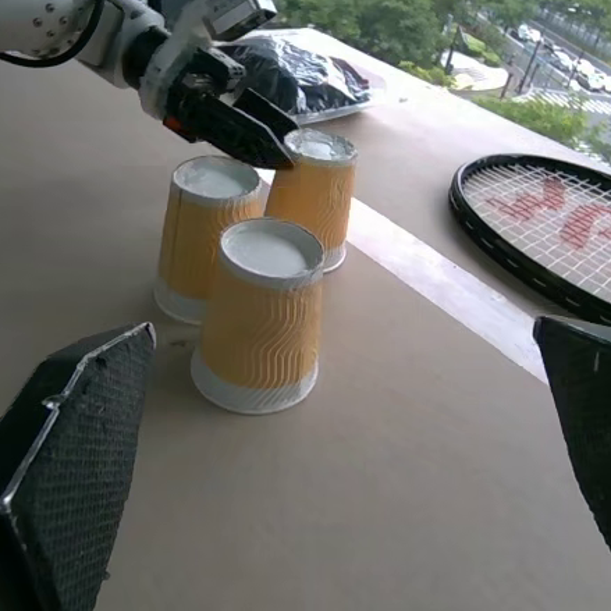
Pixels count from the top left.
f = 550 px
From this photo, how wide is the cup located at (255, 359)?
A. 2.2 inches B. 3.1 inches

A. 2.2 inches

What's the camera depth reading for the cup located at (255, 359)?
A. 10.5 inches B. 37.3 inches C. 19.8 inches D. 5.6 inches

A. 10.5 inches

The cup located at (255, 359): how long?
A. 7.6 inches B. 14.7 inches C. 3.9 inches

C. 3.9 inches

